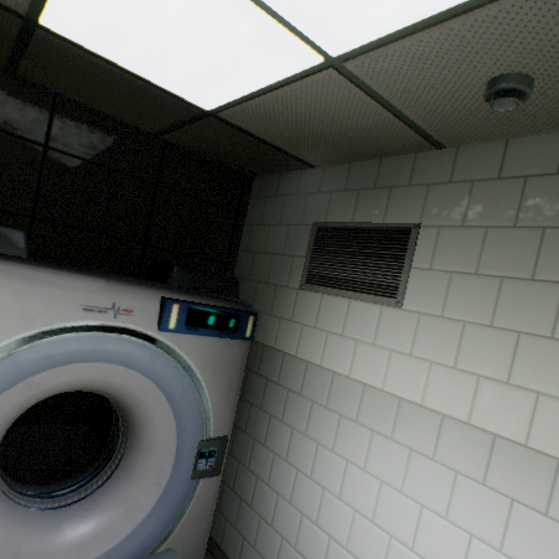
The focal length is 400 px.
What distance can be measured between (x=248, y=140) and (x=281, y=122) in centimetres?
47

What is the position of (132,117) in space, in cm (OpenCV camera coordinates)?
(-106, -115, 279)

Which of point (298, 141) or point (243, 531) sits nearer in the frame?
point (298, 141)

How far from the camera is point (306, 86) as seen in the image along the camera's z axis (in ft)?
6.48

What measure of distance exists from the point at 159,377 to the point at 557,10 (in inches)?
90.7

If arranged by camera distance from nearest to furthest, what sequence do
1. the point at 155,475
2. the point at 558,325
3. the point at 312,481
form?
the point at 558,325 → the point at 155,475 → the point at 312,481

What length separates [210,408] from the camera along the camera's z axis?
2.57m

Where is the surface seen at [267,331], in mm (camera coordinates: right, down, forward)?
(-114, 436, 3245)

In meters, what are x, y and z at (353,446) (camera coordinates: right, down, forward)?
(0.45, 1.05, 2.47)

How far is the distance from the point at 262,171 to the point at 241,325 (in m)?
1.53

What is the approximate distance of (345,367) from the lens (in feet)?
8.63

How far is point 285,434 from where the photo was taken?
2893mm

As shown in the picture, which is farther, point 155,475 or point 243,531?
point 243,531

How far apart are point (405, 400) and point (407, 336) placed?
365 millimetres

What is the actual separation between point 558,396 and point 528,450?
0.28 meters

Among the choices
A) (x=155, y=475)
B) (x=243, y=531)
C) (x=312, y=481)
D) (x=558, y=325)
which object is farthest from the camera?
(x=243, y=531)

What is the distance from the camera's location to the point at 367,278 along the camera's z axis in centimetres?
263

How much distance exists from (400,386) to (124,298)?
1.65 m

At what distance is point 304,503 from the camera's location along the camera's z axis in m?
2.66

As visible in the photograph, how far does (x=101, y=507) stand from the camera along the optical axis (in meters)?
2.31

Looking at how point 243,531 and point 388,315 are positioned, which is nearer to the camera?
point 388,315

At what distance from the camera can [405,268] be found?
2444mm

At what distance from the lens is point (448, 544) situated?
199 centimetres
